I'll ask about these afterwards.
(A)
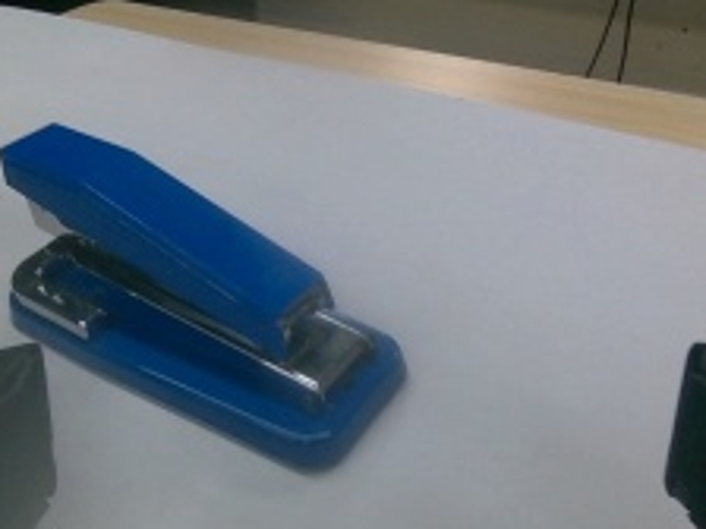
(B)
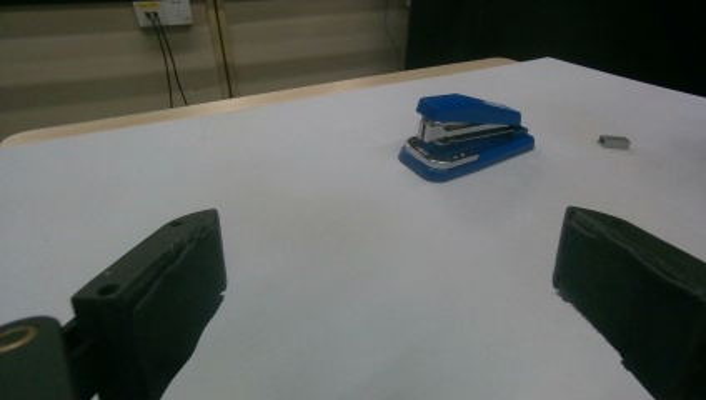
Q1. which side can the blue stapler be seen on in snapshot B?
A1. right

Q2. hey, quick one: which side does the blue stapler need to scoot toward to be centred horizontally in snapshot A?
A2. right

